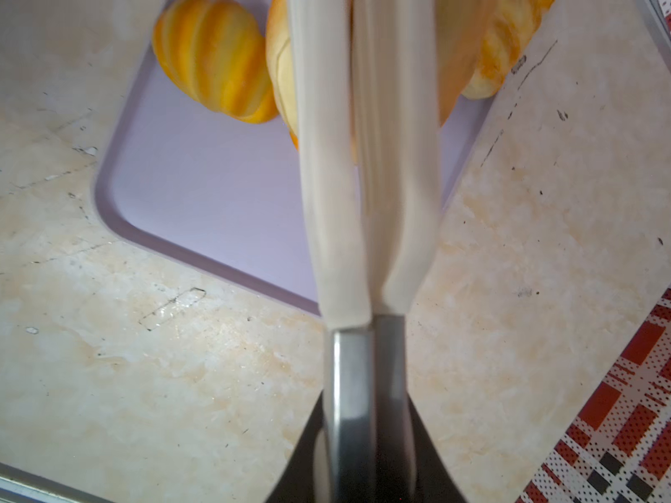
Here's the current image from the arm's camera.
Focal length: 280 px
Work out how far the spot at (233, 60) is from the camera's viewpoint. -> Looks like 0.190 m.
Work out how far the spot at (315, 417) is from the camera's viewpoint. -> Looks like 0.072 m.
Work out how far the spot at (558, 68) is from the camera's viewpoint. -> Looks like 0.274 m.
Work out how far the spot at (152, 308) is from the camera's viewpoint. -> Looks like 0.258 m.
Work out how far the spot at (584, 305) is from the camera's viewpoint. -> Looks like 0.337 m.
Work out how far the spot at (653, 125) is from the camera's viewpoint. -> Looks like 0.307 m.
